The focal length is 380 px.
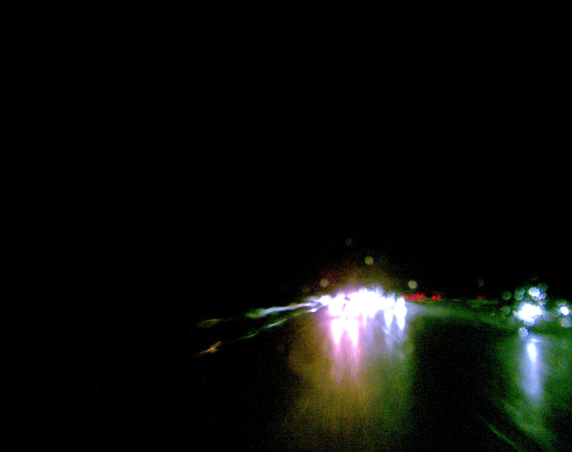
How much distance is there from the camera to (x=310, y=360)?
9429mm

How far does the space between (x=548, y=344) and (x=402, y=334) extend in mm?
5451

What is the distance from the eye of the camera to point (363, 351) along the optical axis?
10.5 metres

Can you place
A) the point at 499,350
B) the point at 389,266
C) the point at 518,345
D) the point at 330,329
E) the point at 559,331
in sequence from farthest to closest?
the point at 330,329
the point at 559,331
the point at 518,345
the point at 499,350
the point at 389,266

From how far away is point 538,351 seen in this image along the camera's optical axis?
879 cm

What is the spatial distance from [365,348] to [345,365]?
2.67 m

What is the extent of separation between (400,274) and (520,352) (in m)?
8.08

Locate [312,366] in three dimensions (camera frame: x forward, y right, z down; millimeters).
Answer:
(8504, 568, 3257)

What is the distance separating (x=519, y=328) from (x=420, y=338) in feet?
17.8

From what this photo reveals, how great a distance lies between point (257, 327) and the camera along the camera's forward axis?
20260 millimetres

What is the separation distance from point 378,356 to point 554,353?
4546 millimetres

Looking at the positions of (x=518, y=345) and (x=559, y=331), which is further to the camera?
(x=559, y=331)

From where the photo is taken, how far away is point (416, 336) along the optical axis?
1343 cm

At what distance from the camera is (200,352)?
1248 centimetres

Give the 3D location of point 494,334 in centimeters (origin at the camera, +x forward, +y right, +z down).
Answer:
(1275, 771, 391)

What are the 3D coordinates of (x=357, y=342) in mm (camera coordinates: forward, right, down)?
(12598, 2435, 3984)

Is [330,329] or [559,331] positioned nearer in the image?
[559,331]

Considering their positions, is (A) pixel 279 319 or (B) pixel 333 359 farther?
(A) pixel 279 319

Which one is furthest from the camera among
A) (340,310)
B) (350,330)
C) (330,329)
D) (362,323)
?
(340,310)

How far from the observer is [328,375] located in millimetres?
7430

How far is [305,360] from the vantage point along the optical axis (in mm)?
9406

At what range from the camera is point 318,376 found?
750 centimetres

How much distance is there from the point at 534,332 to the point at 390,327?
6417 millimetres
